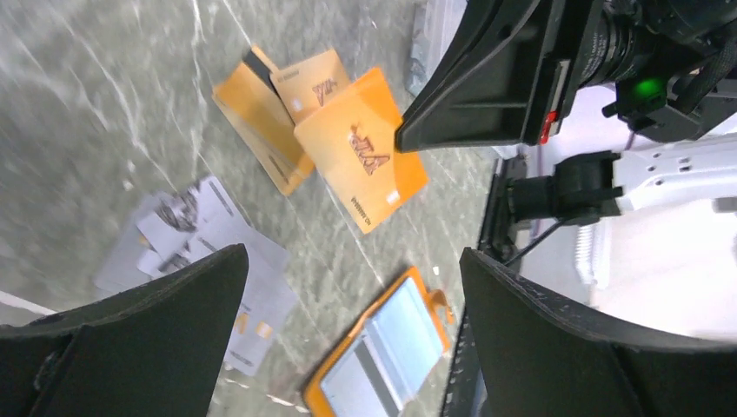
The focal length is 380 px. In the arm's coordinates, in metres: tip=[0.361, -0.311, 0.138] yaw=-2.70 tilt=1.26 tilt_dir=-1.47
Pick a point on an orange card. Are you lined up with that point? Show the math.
Orange card: pixel (360, 152)
Spot straight below the gripper: (217, 268)
Offset right in the picture ≈ 0.030 m
Offset up in the picture ≈ 0.058 m
Picture right, in the arm's axes = (cos(yaw), sin(yaw)) = (cos(-2.70), sin(-2.70)) = (-0.904, -0.427)
Picture up, in the arm's axes = (-sin(yaw), cos(yaw)) = (0.427, -0.904)
Move = offset right * picture right + offset up * picture up = 0.030 * (-0.904, -0.427) + 0.058 * (0.427, -0.904) = (-0.002, -0.065) m
Target = tip + move = (0.361, -0.311) + (-0.002, -0.065) = (0.359, -0.376) m
Length of the move = sqrt((-0.002)^2 + (-0.065)^2) = 0.065 m
Lined up (within 0.02 m)? 0.065 >= 0.02, so no
